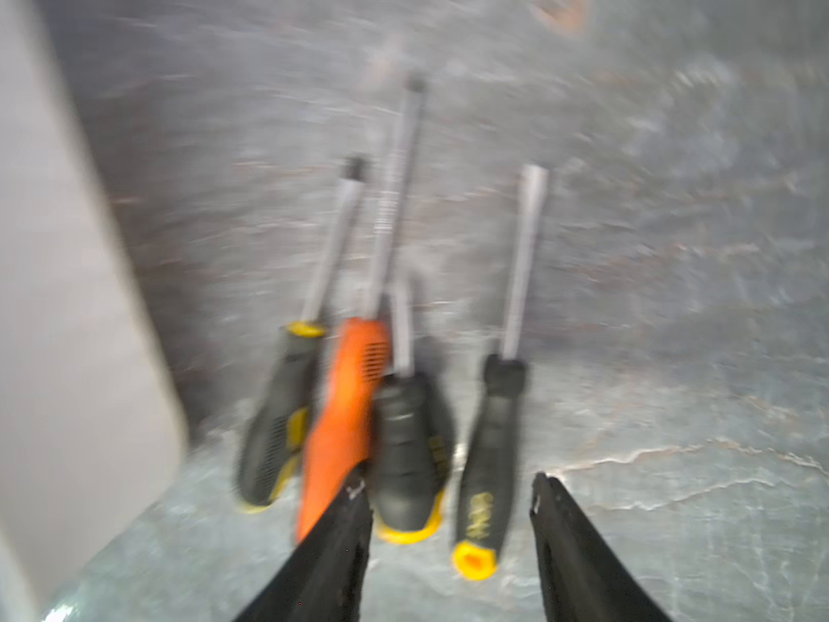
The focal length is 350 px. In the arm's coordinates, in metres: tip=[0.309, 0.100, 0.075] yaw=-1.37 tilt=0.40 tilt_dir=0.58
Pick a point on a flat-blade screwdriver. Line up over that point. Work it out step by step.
Flat-blade screwdriver: at (413, 446)
Going straight down, the gripper lands at: (469, 421)
Error right in the picture ≈ -0.022 m
Error up in the picture ≈ -0.008 m
Picture right, in the arm's axes = (cos(yaw), sin(yaw)) = (cos(-1.37), sin(-1.37)) = (0.199, -0.980)
Picture up, in the arm's axes = (-sin(yaw), cos(yaw)) = (0.980, 0.199)
Move = error right · picture right + error up · picture up = -0.022 · (0.199, -0.980) + (-0.008) · (0.980, 0.199) = (-0.012, 0.020) m
Goal = tip + move = (0.309, 0.100) + (-0.012, 0.020) = (0.297, 0.120) m
Distance to move = √((-0.012)² + 0.020²) = 0.023 m
Lined up before the move (within 0.02 m)? 0.023 ≥ 0.02, so no
